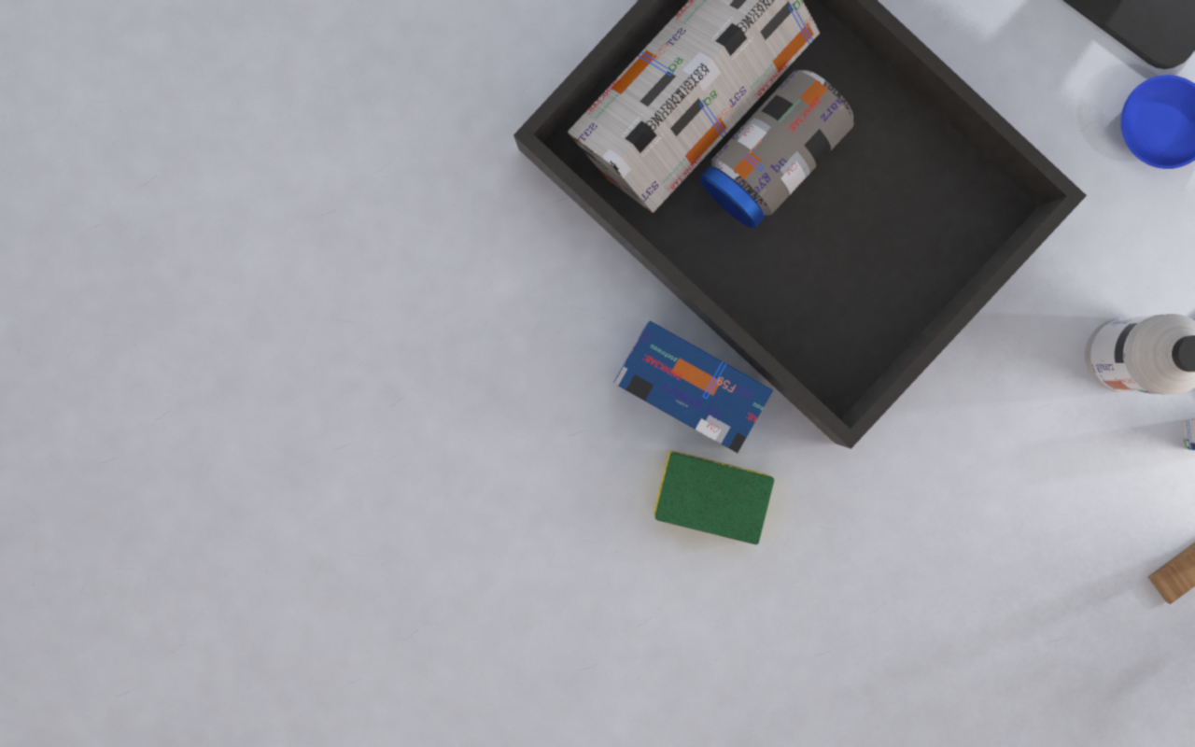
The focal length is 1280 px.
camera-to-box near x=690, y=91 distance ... 1080 millimetres
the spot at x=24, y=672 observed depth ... 1185 millimetres
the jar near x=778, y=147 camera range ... 1106 millimetres
